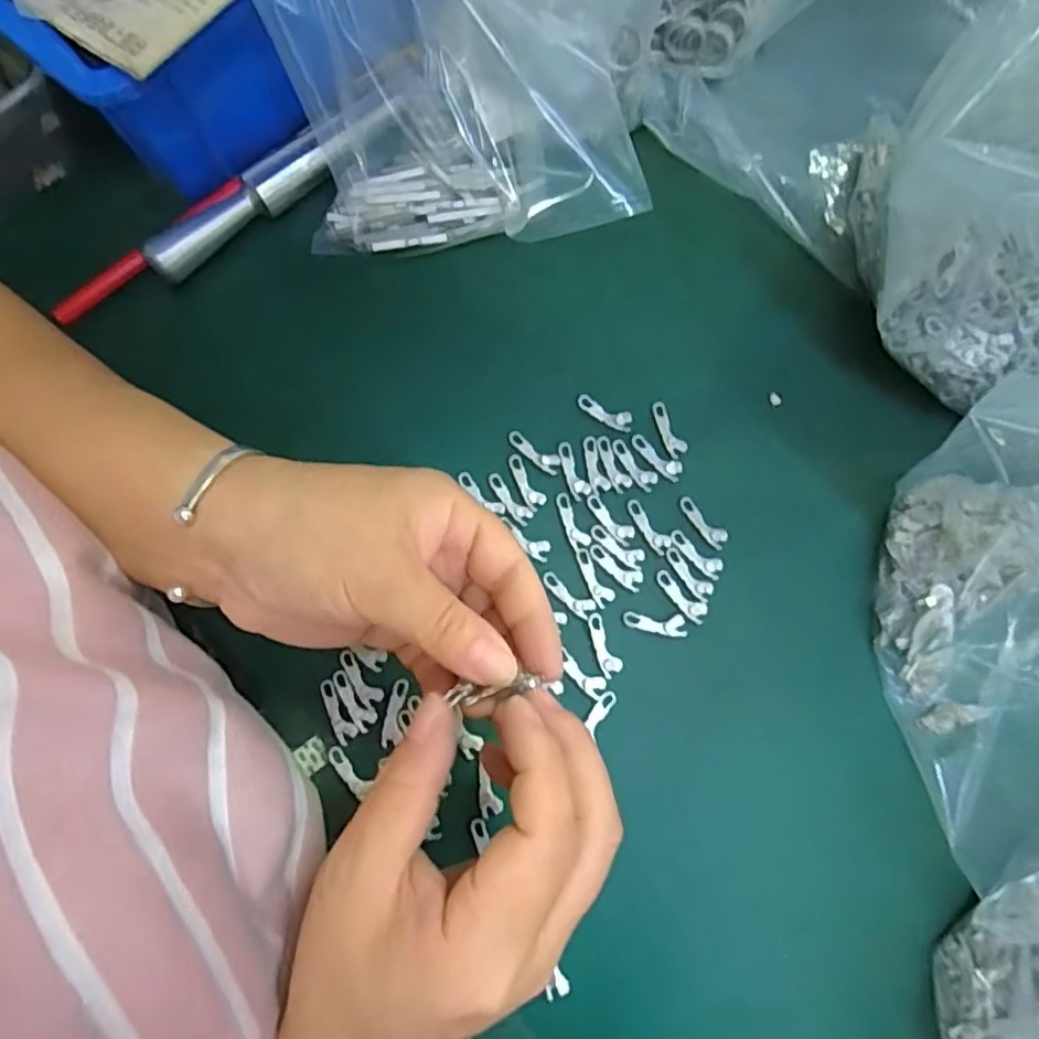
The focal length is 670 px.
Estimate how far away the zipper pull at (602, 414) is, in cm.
32.2
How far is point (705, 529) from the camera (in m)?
0.31
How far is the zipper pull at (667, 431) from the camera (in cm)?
32.1
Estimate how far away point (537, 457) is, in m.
0.32
